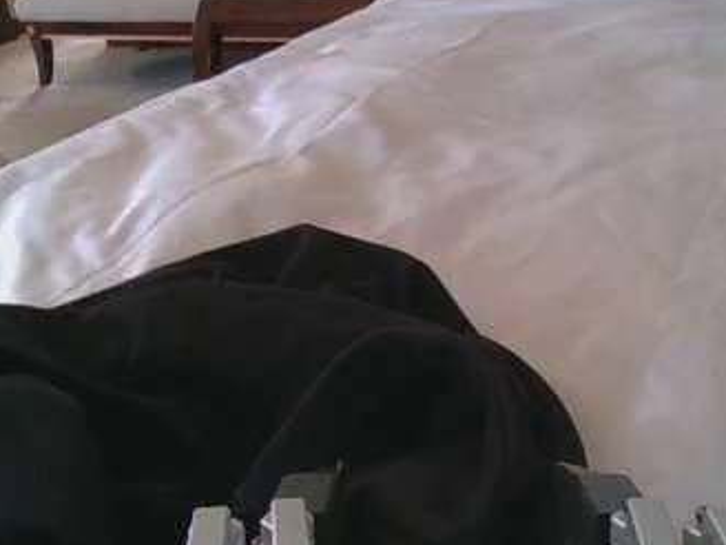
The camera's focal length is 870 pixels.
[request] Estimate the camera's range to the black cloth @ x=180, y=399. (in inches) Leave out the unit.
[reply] 12.5
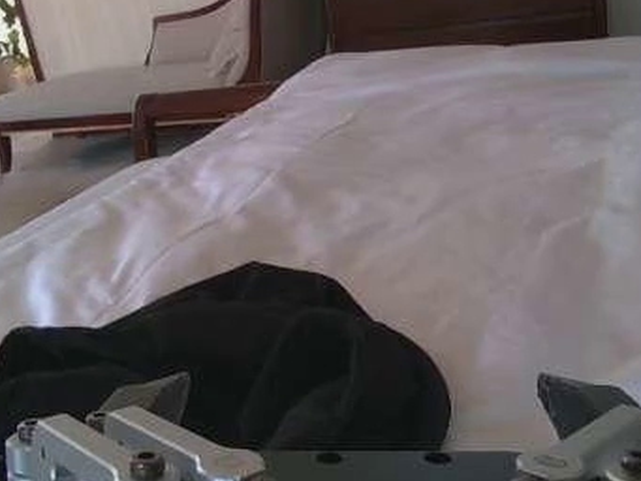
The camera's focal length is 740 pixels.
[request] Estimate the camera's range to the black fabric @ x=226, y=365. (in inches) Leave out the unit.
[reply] 17.5
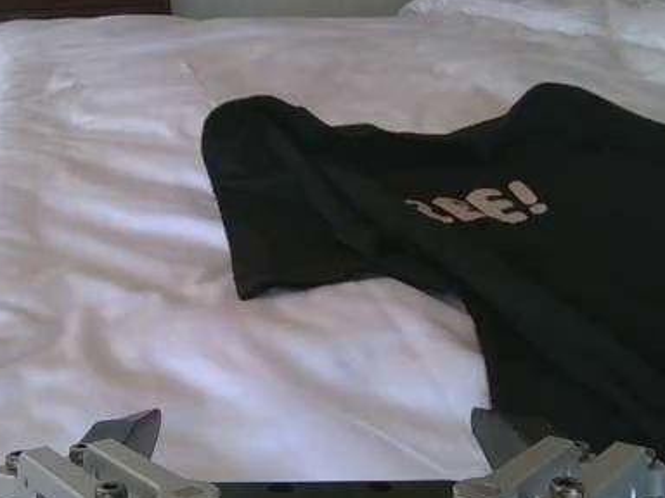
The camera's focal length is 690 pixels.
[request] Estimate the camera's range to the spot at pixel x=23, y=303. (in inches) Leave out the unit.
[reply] 17.4
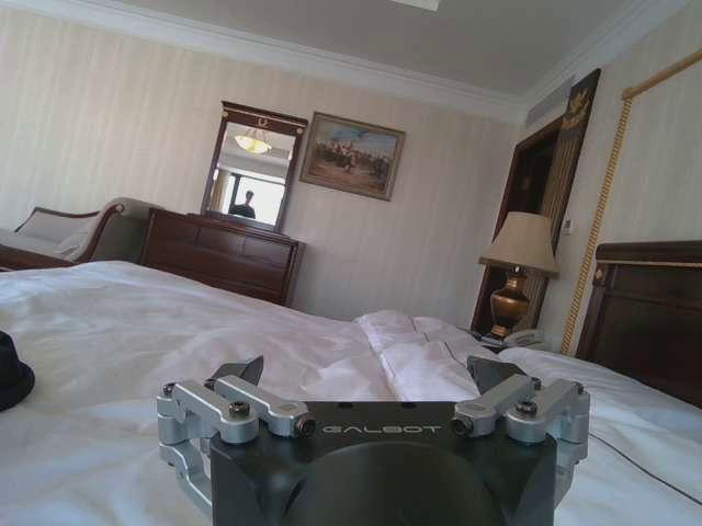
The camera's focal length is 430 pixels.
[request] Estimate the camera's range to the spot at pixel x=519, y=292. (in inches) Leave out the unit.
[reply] 92.6
